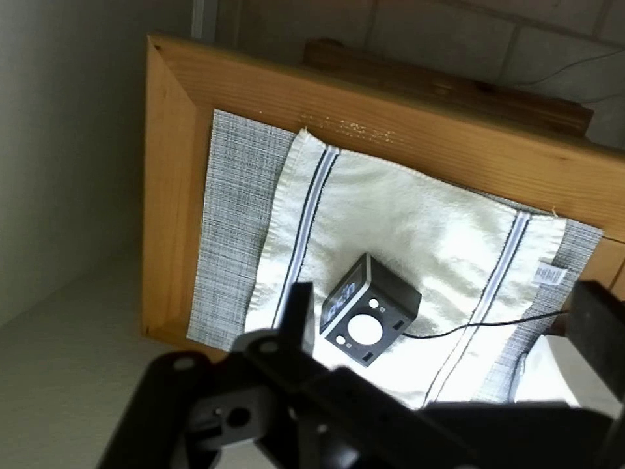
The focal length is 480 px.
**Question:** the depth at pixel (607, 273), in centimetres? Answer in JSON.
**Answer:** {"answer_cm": 49.6}

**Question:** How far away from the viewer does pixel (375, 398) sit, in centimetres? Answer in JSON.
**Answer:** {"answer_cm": 8.8}

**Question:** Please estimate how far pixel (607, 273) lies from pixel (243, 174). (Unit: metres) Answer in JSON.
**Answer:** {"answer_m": 0.424}

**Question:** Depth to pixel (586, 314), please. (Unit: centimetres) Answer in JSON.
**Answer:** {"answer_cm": 14.2}

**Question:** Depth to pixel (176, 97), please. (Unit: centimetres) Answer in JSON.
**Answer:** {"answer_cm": 55.5}

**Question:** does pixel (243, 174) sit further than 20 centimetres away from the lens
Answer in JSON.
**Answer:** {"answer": true}

